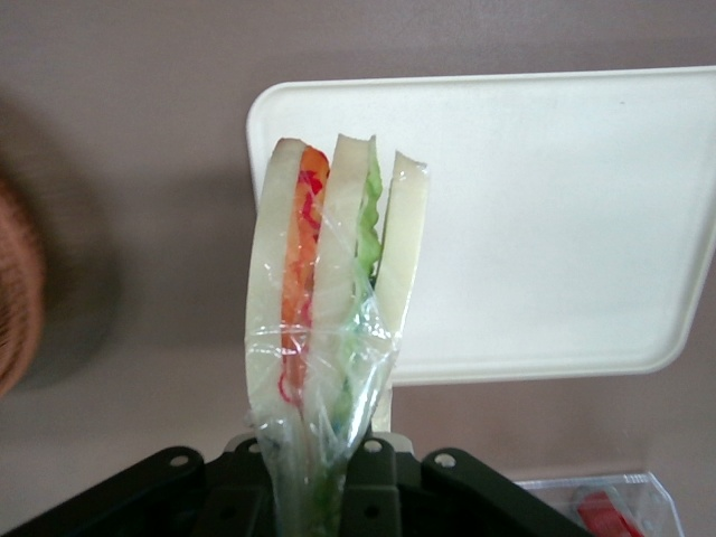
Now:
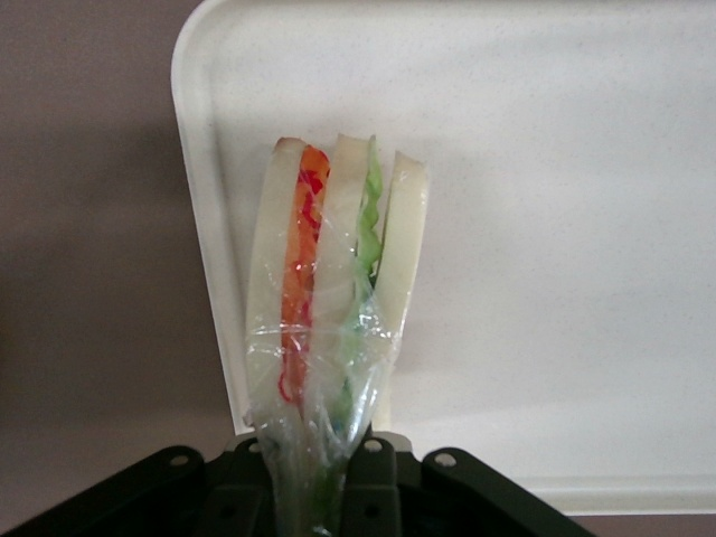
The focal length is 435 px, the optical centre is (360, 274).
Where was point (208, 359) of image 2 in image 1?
hidden
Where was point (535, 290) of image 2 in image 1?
[442, 235]
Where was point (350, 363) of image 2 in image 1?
moved
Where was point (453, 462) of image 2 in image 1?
on the gripper
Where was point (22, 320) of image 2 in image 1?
[149, 263]
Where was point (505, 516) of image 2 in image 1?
on the gripper
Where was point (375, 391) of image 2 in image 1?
moved
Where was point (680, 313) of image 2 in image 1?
[527, 248]
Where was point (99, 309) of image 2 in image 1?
[193, 255]
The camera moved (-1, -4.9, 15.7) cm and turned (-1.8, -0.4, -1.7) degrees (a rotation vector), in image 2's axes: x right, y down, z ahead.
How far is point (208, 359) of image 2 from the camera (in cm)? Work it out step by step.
In image 1: hidden, so can't triangulate
Depth ≈ 22.3 cm
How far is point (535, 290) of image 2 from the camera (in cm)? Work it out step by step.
In image 1: (442, 235)
Lens distortion: small
With the camera's turn undone = (442, 235) rotated by (1.8, 0.4, 1.7) degrees = (447, 224)
Disparity in x = 447 - 535 = -88 px
Pixels from centre = 447 - 360 = 87 px
Depth = (focal length × move right - pixels from centre × move ahead) / disparity = (435 × (-1) - 87 × 15.7) / (-88) = (-435 - 1365.9) / (-88) = -1800.9 / (-88) = 20.5 cm
